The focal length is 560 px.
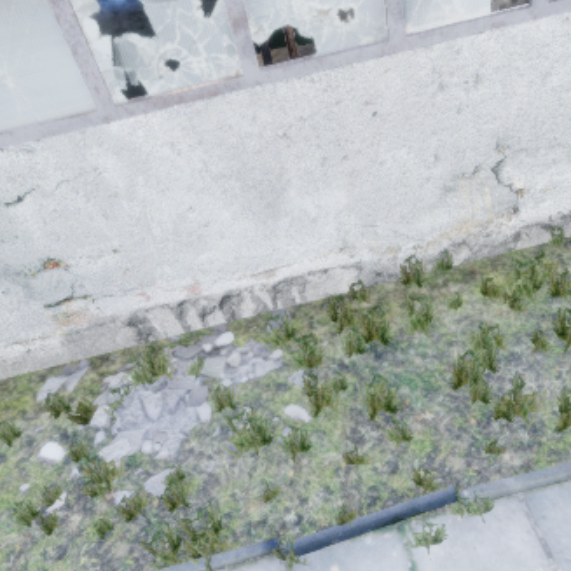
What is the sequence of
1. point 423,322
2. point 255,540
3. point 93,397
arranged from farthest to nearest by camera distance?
point 93,397
point 423,322
point 255,540

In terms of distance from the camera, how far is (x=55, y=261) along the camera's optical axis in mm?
5852

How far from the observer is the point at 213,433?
18.4 feet

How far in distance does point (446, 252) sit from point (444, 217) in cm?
50

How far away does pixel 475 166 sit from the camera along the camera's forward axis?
5751mm

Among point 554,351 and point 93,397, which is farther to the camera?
point 93,397

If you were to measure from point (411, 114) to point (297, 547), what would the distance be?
13.0ft

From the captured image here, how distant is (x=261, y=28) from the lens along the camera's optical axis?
16.2 feet

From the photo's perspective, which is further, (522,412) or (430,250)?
(430,250)

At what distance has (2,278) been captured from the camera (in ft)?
19.4

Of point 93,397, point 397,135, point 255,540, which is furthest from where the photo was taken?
point 93,397

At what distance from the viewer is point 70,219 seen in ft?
18.2

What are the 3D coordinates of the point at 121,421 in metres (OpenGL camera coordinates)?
(-1.67, -1.39, -5.90)

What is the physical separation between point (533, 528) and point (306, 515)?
5.99 feet

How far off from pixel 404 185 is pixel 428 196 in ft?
1.09

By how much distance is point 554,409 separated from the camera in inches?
197

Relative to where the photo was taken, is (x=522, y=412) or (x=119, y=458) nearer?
(x=522, y=412)

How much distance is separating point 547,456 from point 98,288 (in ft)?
15.5

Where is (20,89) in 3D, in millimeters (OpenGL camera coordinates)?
(-4475, 3330, -9633)

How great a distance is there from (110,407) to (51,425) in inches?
31.3

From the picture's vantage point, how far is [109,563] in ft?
16.1

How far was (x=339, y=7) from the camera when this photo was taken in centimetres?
1424

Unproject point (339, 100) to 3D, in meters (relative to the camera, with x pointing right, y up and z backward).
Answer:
(0.51, 1.71, -5.09)
